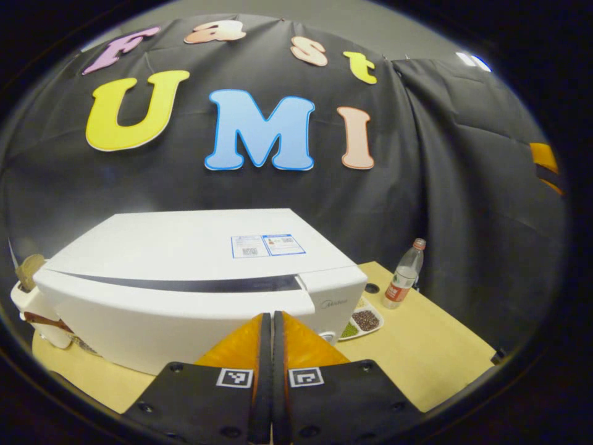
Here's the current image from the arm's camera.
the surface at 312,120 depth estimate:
62.2 centimetres
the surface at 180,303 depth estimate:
13.1 centimetres
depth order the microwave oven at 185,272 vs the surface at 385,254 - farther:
the surface at 385,254
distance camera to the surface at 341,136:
68.6 centimetres
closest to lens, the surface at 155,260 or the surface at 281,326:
the surface at 281,326
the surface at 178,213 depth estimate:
35.8 centimetres
